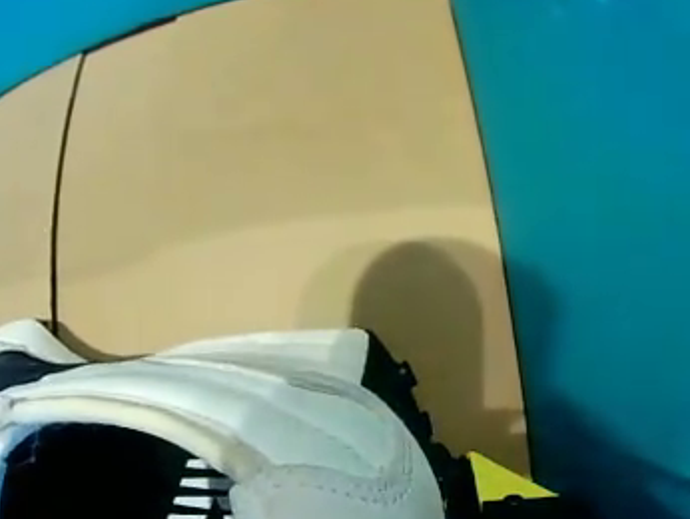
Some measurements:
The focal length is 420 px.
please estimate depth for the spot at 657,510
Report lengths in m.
0.062 m
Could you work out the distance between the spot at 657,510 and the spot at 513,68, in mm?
139 mm
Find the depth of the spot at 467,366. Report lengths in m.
0.153 m
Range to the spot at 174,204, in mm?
174 mm
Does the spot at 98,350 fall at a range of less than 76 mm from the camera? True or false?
False
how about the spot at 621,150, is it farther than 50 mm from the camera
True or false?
True
